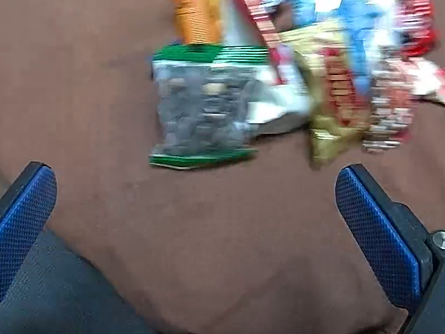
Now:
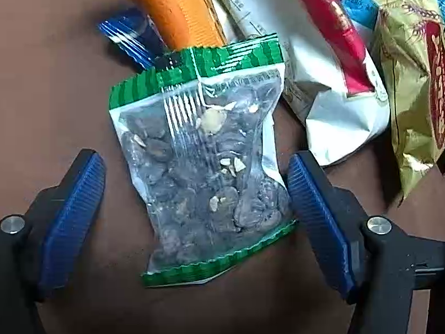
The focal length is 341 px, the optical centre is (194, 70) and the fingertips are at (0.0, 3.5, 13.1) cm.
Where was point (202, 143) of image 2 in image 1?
[202, 97]
